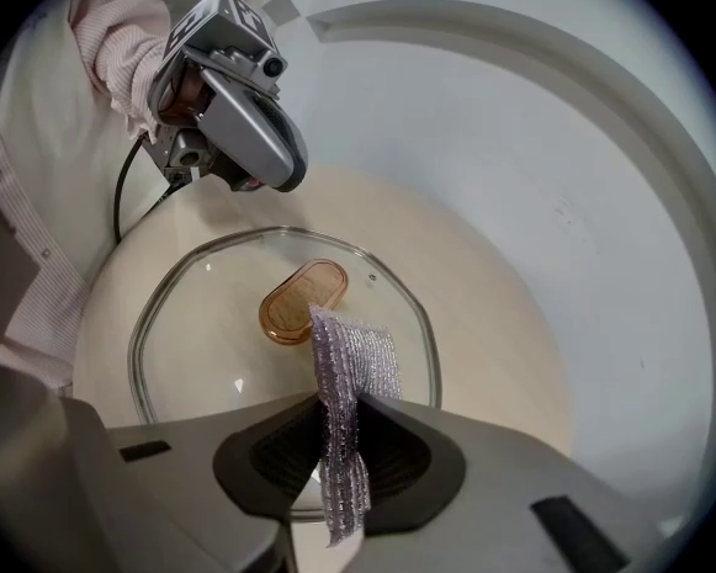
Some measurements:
**Find the depth of the lid at 215,337.
[1] 2.6 in
[2] 5.5 in**
2

**The brown oval knob at 301,302 is how far from the camera?
[1] 2.4 in
[2] 1.3 in
[3] 0.7 in
[4] 4.5 in**
4

**How far away does the surface at 325,199 sit from the point where this was shot?
[1] 14.2 in
[2] 30.6 in**
1

**Would you say the surface at 467,344 or the surface at 375,217 is farther from the camera?
[1] the surface at 467,344
[2] the surface at 375,217**
2

**From where this photo was taken, how far away is the surface at 512,355?
[1] 10.9 in
[2] 5.1 in
[3] 23.4 in**
1

